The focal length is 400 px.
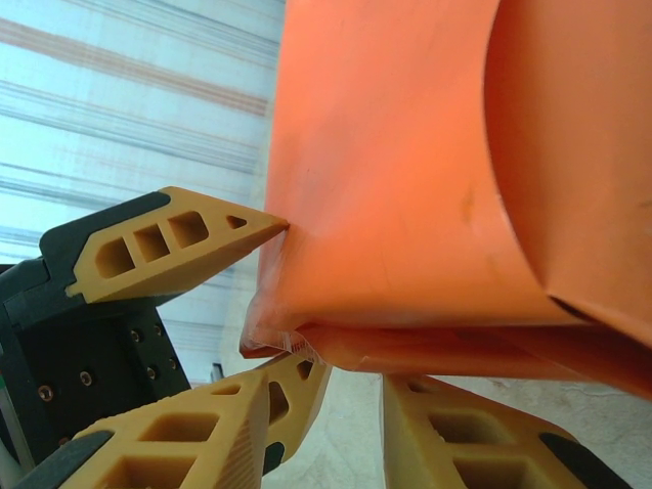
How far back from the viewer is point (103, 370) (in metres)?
0.134

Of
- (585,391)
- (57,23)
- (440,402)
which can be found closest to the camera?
(440,402)

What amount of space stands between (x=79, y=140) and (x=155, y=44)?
197 millimetres

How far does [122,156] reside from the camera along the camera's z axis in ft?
2.131

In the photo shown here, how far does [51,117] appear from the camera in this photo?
61.0cm

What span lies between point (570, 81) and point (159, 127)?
714mm

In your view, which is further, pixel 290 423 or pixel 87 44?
pixel 87 44

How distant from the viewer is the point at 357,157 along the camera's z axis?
0.272 feet

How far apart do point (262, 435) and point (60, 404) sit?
0.067 meters

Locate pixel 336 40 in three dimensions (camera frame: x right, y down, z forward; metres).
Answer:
(0.003, -0.060, 0.118)

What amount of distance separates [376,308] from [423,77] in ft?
0.124

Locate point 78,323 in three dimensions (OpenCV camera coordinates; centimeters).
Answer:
(-8.3, 2.6, 13.3)

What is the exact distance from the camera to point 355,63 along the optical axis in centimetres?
9.8

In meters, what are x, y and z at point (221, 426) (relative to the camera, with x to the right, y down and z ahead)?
(-0.017, 0.030, 0.067)

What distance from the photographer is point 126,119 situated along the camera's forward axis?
646 mm

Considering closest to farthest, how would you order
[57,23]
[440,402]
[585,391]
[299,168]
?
[440,402] → [585,391] → [299,168] → [57,23]

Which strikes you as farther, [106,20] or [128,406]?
[106,20]

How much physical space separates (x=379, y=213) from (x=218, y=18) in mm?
741

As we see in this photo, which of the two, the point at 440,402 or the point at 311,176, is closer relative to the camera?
the point at 440,402

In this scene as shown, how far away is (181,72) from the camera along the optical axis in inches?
26.22

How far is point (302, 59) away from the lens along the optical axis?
0.511ft

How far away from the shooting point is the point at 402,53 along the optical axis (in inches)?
2.83

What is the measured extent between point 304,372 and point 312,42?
11.5 cm
